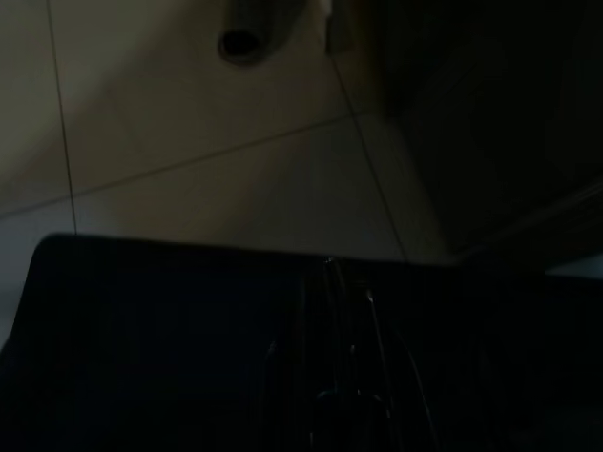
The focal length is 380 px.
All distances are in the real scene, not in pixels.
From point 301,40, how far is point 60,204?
599 mm

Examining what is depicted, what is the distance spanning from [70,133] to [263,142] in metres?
0.407

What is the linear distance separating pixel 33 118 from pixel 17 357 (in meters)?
0.490

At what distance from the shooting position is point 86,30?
33.58 inches

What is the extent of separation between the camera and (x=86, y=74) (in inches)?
32.44

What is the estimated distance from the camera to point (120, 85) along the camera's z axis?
0.815m

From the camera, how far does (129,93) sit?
0.810 m

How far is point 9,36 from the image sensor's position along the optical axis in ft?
2.799

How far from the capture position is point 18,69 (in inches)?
32.82

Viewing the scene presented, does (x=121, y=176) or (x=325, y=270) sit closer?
(x=325, y=270)

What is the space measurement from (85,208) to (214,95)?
1.124ft

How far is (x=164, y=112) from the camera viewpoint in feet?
2.616

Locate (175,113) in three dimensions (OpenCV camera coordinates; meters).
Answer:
(-0.263, -0.234, 0.796)

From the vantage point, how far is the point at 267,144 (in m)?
0.776

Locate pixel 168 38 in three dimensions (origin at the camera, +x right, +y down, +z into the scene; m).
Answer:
(-0.293, -0.415, 0.840)

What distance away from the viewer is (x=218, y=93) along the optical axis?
0.806 m

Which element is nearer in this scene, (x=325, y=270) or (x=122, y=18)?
(x=325, y=270)

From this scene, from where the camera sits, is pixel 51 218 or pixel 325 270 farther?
pixel 51 218

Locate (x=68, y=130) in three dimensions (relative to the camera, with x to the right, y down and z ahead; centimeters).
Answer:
(-48.6, -20.0, 79.1)

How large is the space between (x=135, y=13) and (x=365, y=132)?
59.3 centimetres

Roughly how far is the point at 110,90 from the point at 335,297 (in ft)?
2.930
